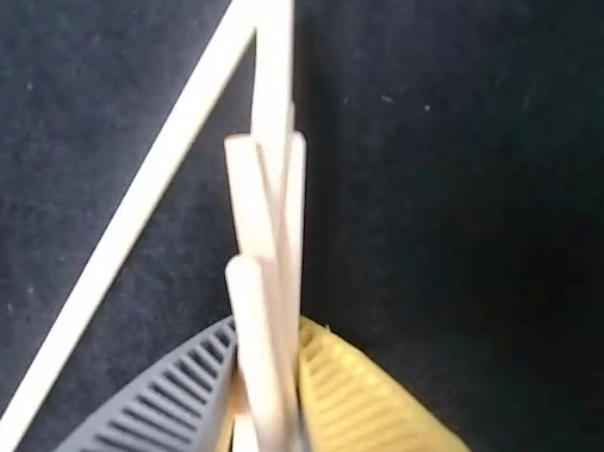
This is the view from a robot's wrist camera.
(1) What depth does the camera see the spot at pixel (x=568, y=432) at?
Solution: 13.5 centimeters
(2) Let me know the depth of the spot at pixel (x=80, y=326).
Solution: 12.7 centimeters
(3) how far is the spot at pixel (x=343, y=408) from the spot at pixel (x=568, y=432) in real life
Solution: 7.0 centimeters
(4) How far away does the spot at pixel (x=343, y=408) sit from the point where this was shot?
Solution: 9.9 centimeters
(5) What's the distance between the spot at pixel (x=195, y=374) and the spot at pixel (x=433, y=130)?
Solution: 6.8 centimeters
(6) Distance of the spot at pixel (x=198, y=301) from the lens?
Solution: 12.5 centimeters
